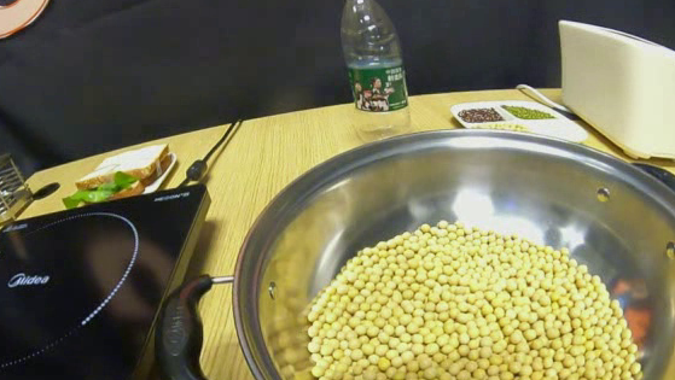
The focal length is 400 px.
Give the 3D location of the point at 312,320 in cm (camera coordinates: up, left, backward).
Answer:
(-8.7, 1.2, -21.8)

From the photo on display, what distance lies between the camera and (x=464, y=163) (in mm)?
292

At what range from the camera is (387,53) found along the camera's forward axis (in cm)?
38.2

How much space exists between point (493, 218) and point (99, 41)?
694mm

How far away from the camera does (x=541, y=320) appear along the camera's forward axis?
20.5 centimetres

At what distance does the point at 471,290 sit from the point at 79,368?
237 mm

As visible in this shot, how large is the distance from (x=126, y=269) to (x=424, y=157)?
233 mm

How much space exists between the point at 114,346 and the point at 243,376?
0.078 meters

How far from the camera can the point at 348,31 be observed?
378mm

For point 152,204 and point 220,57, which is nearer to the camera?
point 152,204

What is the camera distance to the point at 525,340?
191 millimetres

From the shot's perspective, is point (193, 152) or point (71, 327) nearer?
point (71, 327)

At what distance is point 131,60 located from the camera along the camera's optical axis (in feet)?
1.976

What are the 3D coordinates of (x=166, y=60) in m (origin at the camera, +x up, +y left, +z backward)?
(0.277, 0.289, -0.618)

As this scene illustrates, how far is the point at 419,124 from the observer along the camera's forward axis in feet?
1.722

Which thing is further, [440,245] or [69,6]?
[69,6]

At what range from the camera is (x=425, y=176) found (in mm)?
293
